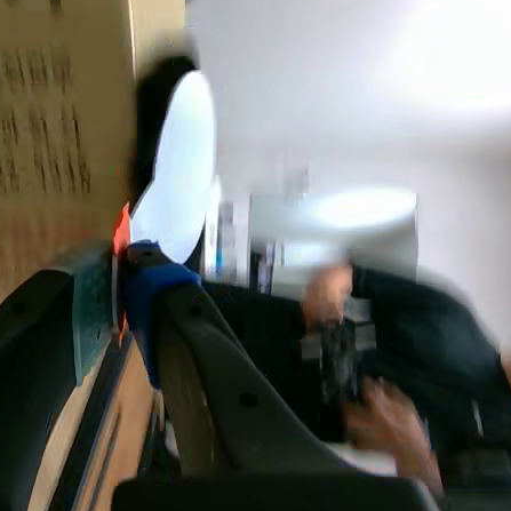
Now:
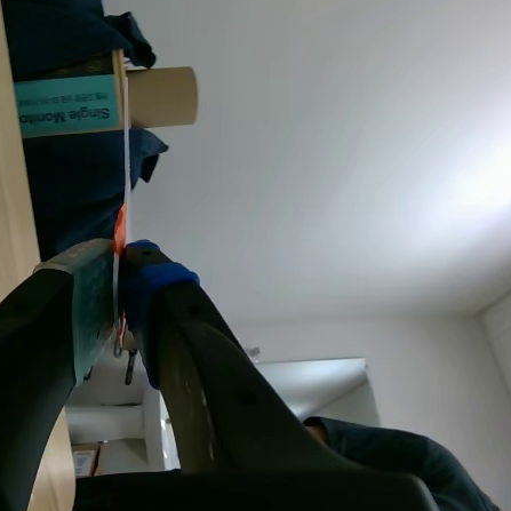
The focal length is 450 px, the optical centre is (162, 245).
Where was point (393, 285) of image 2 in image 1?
[472, 117]
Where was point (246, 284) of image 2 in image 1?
[309, 102]
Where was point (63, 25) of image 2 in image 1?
out of view
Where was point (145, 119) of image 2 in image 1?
out of view
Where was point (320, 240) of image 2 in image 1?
[405, 52]
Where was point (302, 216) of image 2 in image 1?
[392, 17]
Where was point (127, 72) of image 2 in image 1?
out of view
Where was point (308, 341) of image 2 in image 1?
[361, 173]
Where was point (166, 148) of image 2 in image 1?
out of view
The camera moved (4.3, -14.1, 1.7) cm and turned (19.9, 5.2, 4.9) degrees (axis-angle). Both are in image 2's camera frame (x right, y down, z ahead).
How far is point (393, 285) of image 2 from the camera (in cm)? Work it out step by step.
Match in image 1: (472, 117)
Lens distortion: too large to triangulate
Depth by eye ≈ 203.4 cm
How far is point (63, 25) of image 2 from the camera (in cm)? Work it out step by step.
Match in image 1: out of view, so can't triangulate
Depth by eye ≈ 50.9 cm
